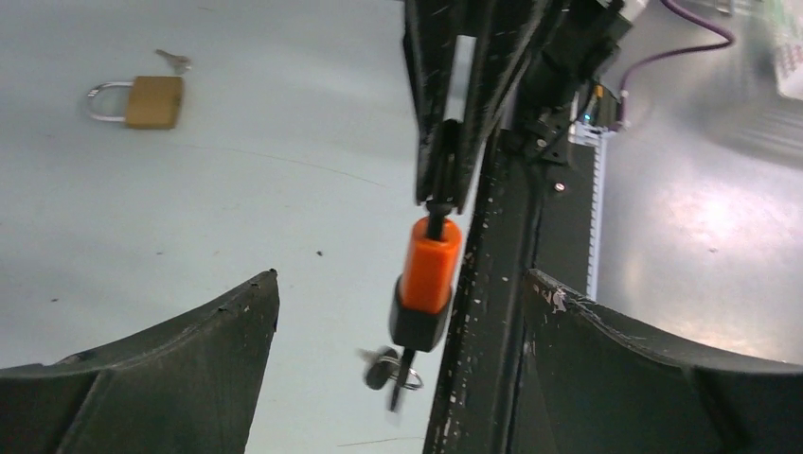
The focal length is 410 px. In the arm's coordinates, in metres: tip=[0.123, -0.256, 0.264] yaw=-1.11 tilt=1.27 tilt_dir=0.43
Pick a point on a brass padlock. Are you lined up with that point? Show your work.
Brass padlock: pixel (157, 90)
Where the gripper would land if lowered straight down: (400, 279)
Gap right in the picture ~ -0.258 m
Gap up in the picture ~ 0.281 m
Picture right, in the arm's axes = (cos(yaw), sin(yaw)) = (cos(-1.11), sin(-1.11)) = (0.445, -0.896)
Picture up, in the arm's axes = (-sin(yaw), cos(yaw)) = (0.896, 0.445)
Move = gap right * picture right + gap up * picture up = -0.258 * (0.445, -0.896) + 0.281 * (0.896, 0.445) = (0.137, 0.356) m
Goal = tip + move = (0.123, -0.256) + (0.137, 0.356) = (0.260, 0.100) m
Length of the move = sqrt(0.137**2 + 0.356**2) = 0.381 m
Lined up (within 0.02 m)? 0.381 >= 0.02, so no
